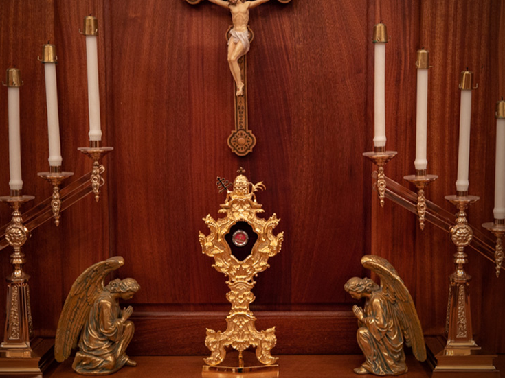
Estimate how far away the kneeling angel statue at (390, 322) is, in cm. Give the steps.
Endpoints: (377, 255), (391, 375)
Real size ≈ 29.2 cm
Apparent size = √((391 − 377)² + (375 − 255)²) = 121 px
Focal length ≈ 710 px
Depth = focal length × real size ÷ apparent size = 710 × 29.2 ÷ 121 = 171.3 cm
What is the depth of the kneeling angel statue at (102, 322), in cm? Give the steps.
Endpoints: (108, 258), (108, 374)
Real size ≈ 28.6 cm
Apparent size = 374 − 258 = 116 px
Depth = focal length × real size ÷ apparent size = 710 × 28.6 ÷ 116 = 175.1 cm
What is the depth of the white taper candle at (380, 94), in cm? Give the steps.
Endpoints: (380, 23), (380, 151)
Real size ≈ 29.5 cm
Apparent size = 151 − 23 = 128 px
Depth = focal length × real size ÷ apparent size = 710 × 29.5 ÷ 128 = 163.6 cm
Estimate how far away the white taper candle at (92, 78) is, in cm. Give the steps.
Endpoints: (89, 15), (94, 142)
Real size ≈ 30.0 cm
Apparent size = √((94 − 89)² + (142 − 15)²) = 127 px
Depth = focal length × real size ÷ apparent size = 710 × 30.0 ÷ 127 = 167.7 cm
